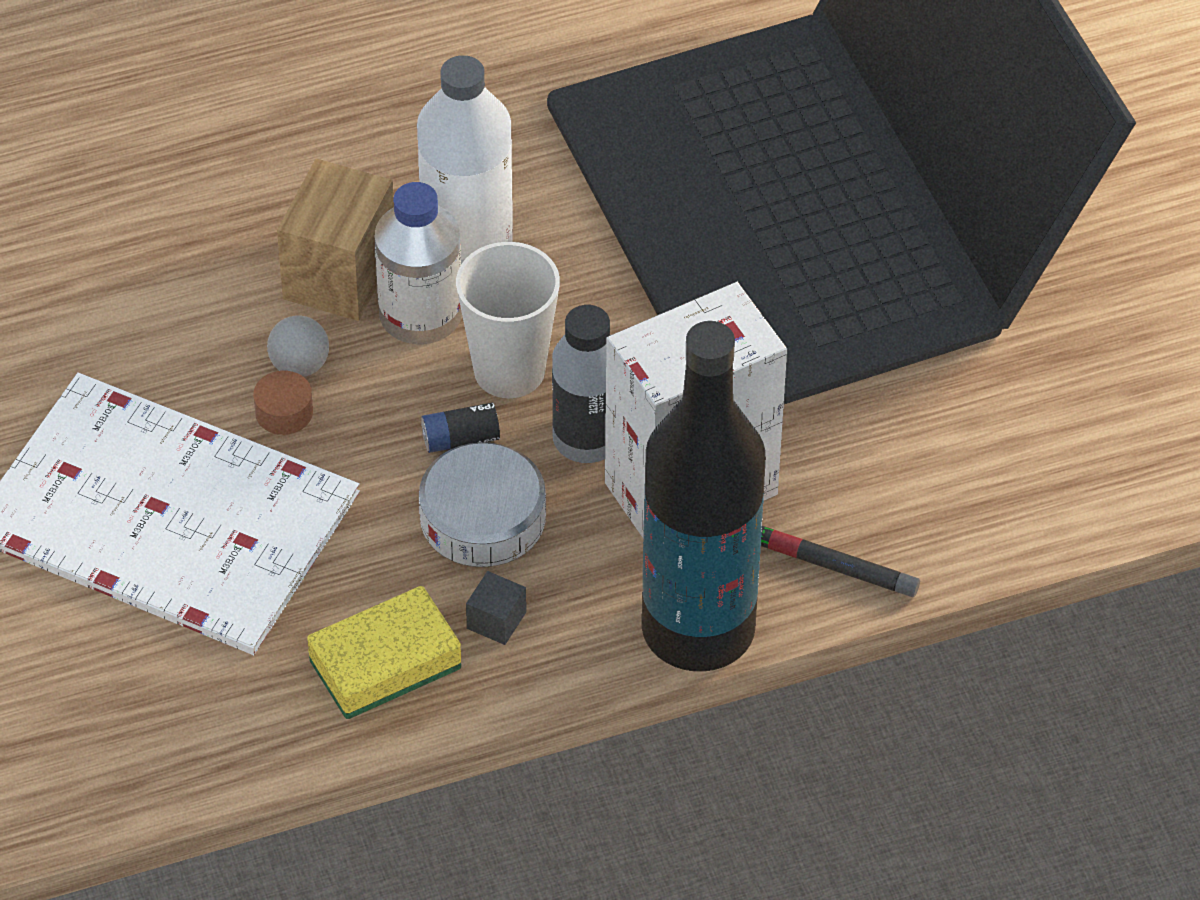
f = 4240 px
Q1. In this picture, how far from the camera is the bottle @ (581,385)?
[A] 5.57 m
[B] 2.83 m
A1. B

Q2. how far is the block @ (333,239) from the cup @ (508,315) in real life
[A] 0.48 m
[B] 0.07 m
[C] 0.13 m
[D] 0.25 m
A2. C

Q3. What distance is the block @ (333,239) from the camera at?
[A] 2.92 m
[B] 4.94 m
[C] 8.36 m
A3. A

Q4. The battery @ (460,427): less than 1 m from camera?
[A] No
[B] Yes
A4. A

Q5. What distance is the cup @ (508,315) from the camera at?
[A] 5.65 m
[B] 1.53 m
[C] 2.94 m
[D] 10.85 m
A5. C

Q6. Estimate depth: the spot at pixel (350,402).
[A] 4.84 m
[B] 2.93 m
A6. B

